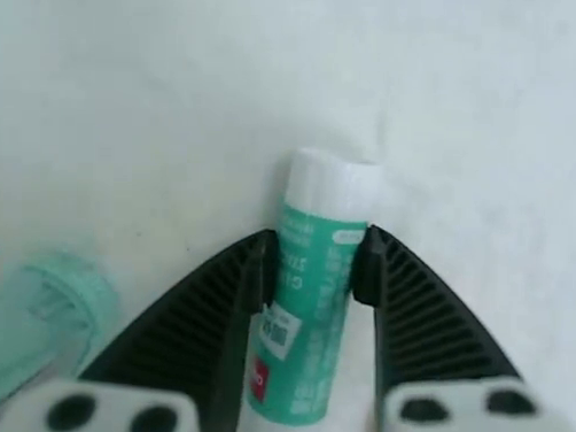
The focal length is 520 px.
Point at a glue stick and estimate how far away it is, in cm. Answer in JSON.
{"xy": [325, 190], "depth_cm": 12.6}
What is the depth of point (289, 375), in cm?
13.3
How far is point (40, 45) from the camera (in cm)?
14.1
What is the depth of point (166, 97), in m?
0.141
